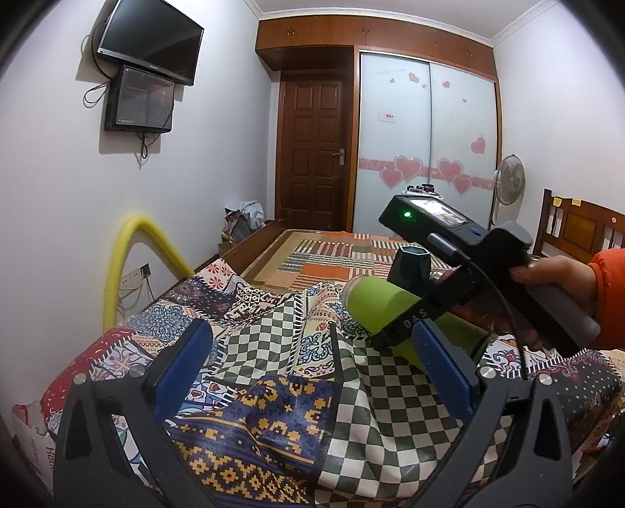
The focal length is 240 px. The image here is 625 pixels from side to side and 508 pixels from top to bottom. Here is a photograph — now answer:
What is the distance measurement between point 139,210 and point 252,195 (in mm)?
1610

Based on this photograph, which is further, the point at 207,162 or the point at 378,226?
the point at 378,226

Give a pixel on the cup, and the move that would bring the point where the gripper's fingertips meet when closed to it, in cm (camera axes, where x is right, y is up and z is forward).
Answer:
(386,309), offset (7.9, -2.6, 11.3)

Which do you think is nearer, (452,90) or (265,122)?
(452,90)

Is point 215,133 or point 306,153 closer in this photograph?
point 215,133

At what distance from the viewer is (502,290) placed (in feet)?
0.385

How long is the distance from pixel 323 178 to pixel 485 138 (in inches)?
75.41

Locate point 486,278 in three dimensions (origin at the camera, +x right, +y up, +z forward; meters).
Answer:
(0.110, -0.017, 0.122)

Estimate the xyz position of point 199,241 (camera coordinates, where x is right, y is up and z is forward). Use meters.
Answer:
(-0.800, 0.073, 1.569)

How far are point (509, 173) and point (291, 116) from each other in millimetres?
2417

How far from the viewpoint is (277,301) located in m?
0.507

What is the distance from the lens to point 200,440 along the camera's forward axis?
0.096 m

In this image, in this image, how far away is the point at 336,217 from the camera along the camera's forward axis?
2854mm

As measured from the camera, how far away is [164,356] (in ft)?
0.240

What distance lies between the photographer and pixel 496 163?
1785 millimetres

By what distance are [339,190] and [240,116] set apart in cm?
141.1

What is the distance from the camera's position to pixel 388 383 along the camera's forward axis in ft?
0.652

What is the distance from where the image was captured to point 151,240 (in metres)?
1.058
